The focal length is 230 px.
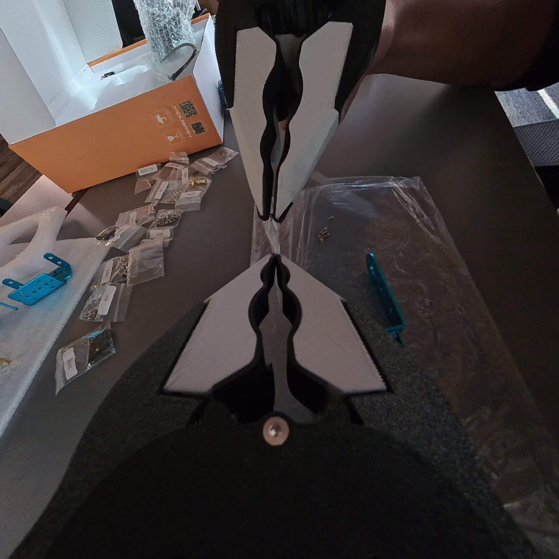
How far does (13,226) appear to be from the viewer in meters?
0.348

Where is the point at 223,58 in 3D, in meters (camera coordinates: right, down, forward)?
(-0.032, -0.126, 0.134)

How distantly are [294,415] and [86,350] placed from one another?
0.203 metres

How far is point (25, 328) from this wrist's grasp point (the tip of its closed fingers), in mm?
300

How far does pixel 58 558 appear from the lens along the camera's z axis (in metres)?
0.036

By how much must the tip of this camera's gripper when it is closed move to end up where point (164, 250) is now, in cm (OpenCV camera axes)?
(-13.2, -1.9, 11.7)

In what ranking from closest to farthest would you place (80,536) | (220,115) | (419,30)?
1. (80,536)
2. (419,30)
3. (220,115)

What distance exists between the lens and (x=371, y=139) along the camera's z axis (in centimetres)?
28.2

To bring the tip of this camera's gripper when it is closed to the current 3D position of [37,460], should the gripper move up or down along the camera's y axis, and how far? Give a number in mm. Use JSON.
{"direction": "down", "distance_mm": 155}

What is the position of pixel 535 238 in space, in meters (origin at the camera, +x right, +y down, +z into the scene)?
(0.193, -0.031, 0.177)

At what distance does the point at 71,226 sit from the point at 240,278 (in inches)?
15.03

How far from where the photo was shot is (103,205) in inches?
13.98

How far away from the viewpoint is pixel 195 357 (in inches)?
2.86

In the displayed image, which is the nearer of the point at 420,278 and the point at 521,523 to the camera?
the point at 521,523

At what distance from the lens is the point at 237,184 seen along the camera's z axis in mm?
299

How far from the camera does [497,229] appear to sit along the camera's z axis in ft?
0.616

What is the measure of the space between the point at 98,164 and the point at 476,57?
503 mm

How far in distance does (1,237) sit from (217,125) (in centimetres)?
36.0

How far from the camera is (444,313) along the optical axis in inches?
6.55

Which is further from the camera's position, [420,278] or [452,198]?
[452,198]

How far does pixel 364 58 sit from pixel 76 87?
2.010 feet

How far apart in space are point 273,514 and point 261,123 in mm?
157

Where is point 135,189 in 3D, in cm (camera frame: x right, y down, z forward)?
(-21.7, -13.5, 35.2)

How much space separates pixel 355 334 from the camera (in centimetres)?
8.1

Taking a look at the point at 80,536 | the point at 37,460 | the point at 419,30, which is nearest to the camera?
the point at 80,536

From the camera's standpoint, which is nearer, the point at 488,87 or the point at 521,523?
the point at 521,523

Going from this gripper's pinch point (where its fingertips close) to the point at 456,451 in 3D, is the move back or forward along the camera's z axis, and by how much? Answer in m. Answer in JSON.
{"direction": "back", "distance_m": 0.101}
